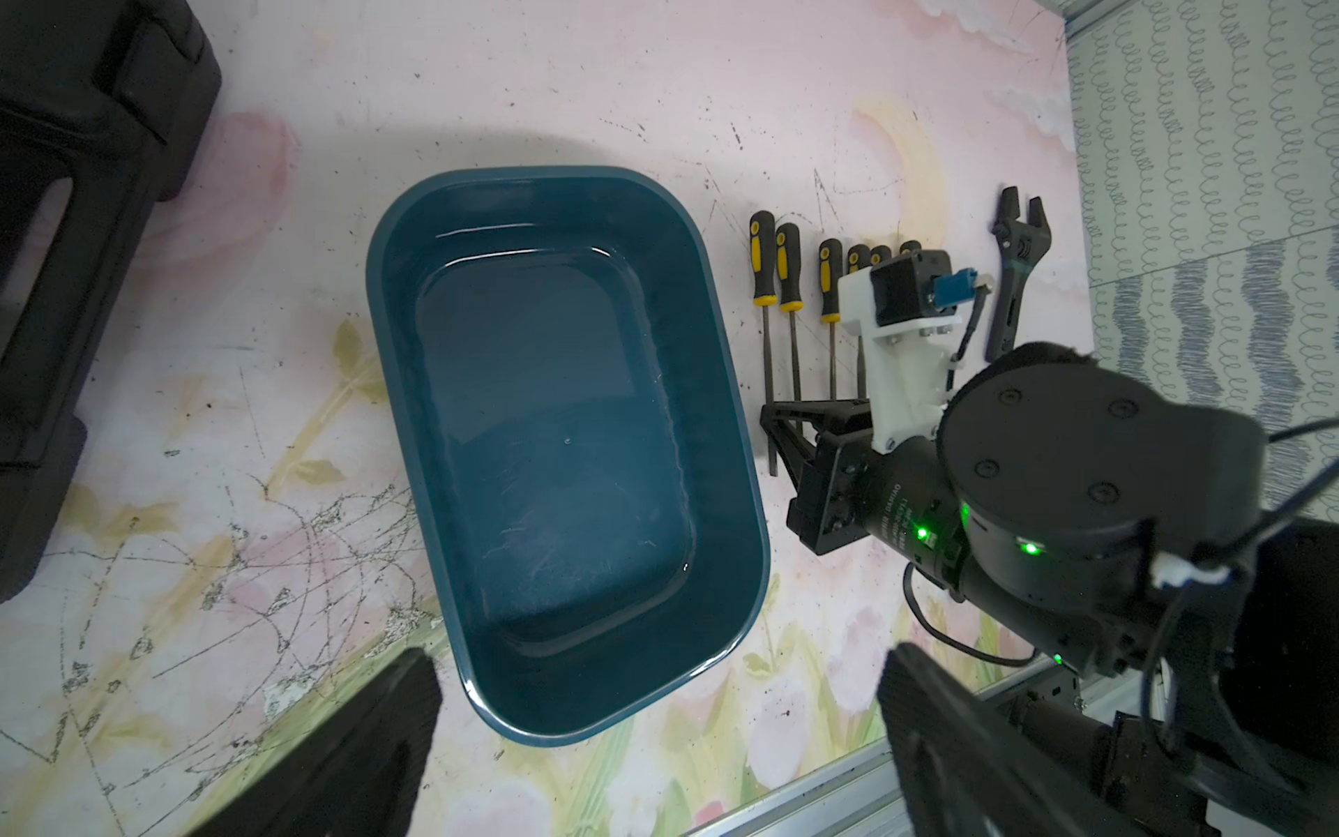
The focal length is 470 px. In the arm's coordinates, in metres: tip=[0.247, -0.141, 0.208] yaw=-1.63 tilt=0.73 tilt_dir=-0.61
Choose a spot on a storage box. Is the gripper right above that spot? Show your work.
Storage box: at (713, 405)
Where the gripper would land: (515, 548)
Error right in the picture ≈ 0.109 m
Error up in the picture ≈ 0.078 m
Picture right, in the arm's axes = (cos(yaw), sin(yaw)) = (cos(-1.63), sin(-1.63)) = (-0.059, -0.998)
Picture up, in the arm's axes = (-sin(yaw), cos(yaw)) = (0.998, -0.059)
Move = error right × picture right + error up × picture up = 0.109 × (-0.059, -0.998) + 0.078 × (0.998, -0.059) = (0.071, -0.113) m
Goal = tip + move = (0.247, -0.141) + (0.071, -0.113) = (0.318, -0.254) m
Distance to move = √(0.071² + (-0.113)²) = 0.133 m
Lined up (within 0.02 m)? 0.133 ≥ 0.02, so no
